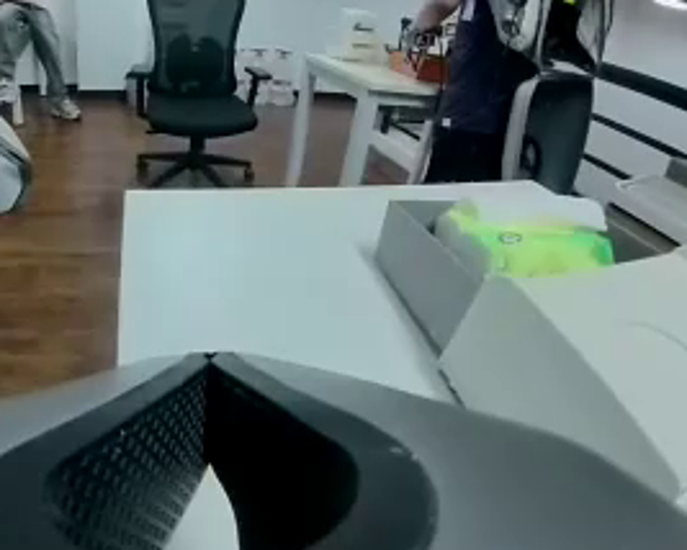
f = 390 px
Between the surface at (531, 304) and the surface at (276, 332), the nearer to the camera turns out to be the surface at (531, 304).
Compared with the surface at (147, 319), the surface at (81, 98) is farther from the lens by 2305mm.
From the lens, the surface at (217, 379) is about 102mm away.
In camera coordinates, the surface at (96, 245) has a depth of 1382mm.
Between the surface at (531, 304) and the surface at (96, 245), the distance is 1598mm.
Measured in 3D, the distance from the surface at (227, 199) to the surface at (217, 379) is 321mm.
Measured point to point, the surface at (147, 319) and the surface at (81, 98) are 3430mm apart.
